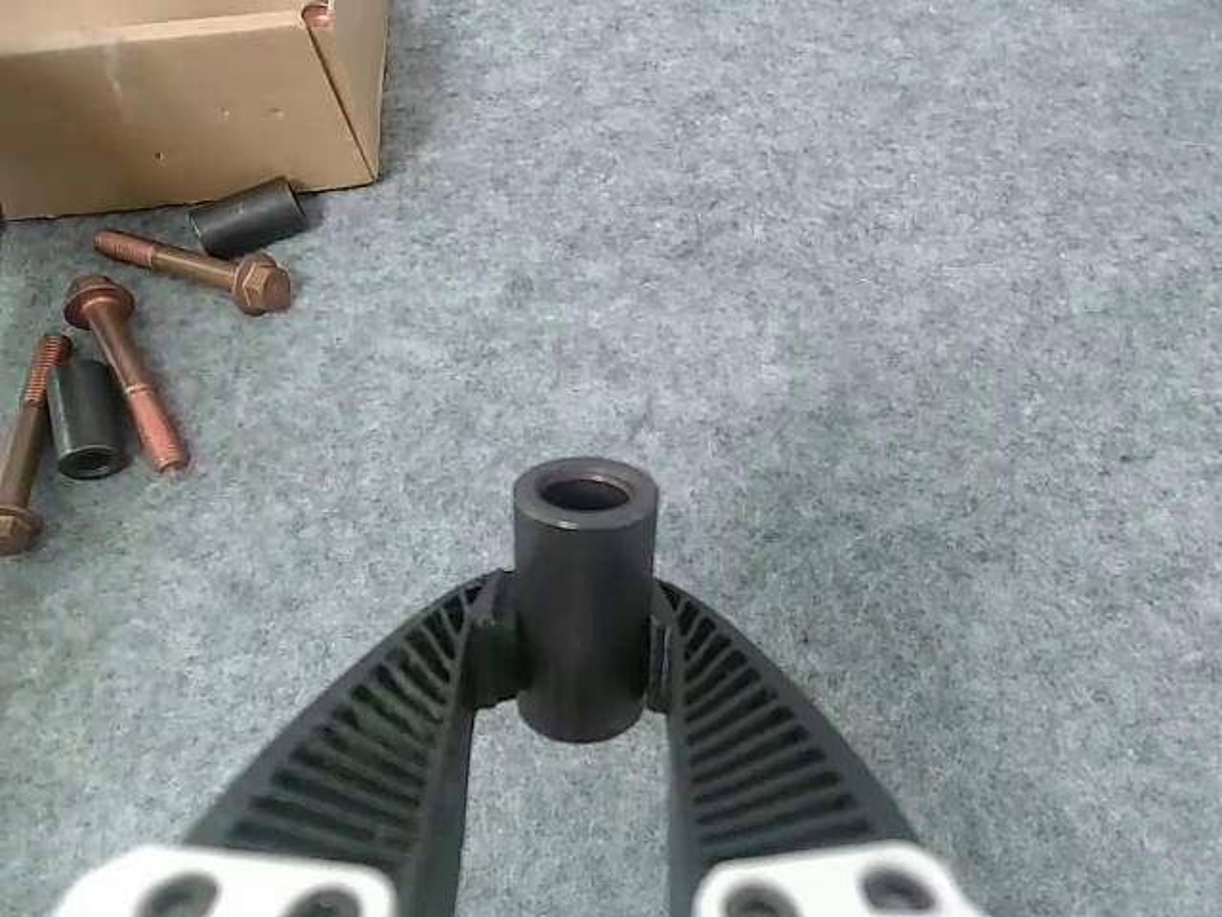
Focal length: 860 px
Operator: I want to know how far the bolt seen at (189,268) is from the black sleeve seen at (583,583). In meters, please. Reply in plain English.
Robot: Roughly 0.236 m.
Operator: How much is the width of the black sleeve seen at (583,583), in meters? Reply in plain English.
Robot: 0.020 m or so.
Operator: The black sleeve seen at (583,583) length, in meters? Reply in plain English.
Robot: It's about 0.041 m long.
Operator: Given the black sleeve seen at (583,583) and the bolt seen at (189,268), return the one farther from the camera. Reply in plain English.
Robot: the bolt
